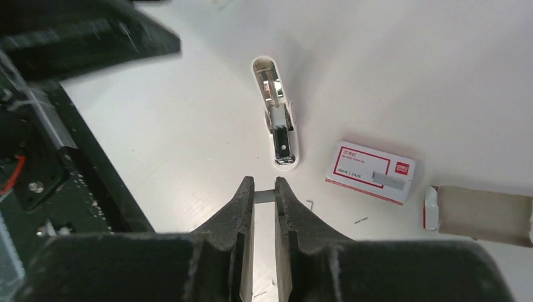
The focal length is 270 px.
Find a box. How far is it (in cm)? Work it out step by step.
Position in the image: (371, 171)
Opposite edges: (332, 158), (410, 183)
Size in pixels = sqrt((410 - 332)^2 + (183 - 158)^2) = 82 px
True size: about 6.5 cm
Depth = focal length * true size / size in pixels = 270 * 6.5 / 82 = 21.4 cm
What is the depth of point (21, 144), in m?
0.335
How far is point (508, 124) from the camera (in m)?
0.223
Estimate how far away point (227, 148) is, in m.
0.283
